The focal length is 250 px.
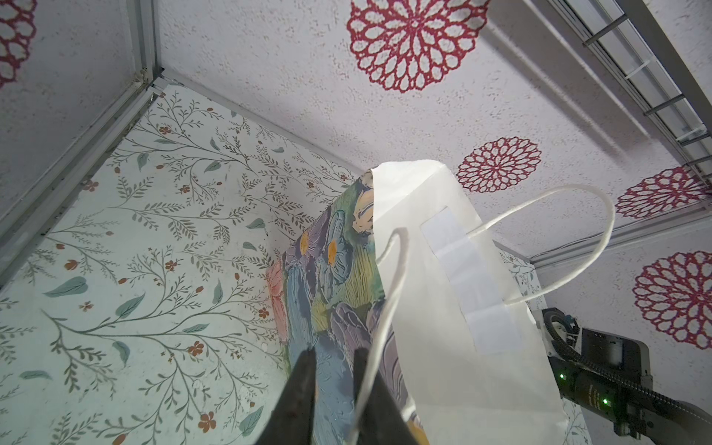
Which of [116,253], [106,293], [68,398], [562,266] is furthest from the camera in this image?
[562,266]

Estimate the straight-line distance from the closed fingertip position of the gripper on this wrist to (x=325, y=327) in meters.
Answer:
0.119

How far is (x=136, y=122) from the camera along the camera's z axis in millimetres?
393

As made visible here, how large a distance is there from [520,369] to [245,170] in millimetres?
446

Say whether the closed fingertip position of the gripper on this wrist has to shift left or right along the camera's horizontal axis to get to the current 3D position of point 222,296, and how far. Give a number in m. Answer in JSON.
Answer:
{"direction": "left", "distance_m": 0.157}

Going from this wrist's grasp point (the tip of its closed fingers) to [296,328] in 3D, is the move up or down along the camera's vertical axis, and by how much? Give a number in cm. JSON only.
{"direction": "down", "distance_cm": 6.2}

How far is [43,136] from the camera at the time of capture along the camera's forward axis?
12.66 inches

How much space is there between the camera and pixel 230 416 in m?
0.295

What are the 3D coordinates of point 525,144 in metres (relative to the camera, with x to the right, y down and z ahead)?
(0.404, -0.152, 0.529)

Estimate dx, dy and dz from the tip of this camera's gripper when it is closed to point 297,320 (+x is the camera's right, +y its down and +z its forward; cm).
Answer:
(-4.2, 5.2, 17.9)

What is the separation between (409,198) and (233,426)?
1.046 feet

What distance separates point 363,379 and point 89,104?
0.535 m

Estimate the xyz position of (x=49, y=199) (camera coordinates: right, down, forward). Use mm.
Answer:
(-362, -24, 313)

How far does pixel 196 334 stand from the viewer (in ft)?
1.030

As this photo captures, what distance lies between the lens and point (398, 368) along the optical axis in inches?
4.91

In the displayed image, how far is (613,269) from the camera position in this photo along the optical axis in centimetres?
70.3

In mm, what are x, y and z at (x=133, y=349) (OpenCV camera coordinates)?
(-229, 137, 281)

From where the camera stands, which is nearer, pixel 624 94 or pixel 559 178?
pixel 624 94

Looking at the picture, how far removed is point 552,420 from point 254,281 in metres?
0.344

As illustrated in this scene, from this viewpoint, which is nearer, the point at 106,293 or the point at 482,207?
the point at 106,293

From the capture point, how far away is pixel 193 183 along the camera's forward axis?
39.5cm

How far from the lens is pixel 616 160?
534 millimetres

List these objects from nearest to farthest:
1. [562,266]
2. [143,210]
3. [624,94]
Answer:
1. [143,210]
2. [624,94]
3. [562,266]

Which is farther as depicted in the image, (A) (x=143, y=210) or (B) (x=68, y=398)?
(A) (x=143, y=210)

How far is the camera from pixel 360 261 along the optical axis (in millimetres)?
169

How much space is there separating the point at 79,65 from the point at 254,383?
47.1 cm

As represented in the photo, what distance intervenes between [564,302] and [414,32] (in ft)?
2.900
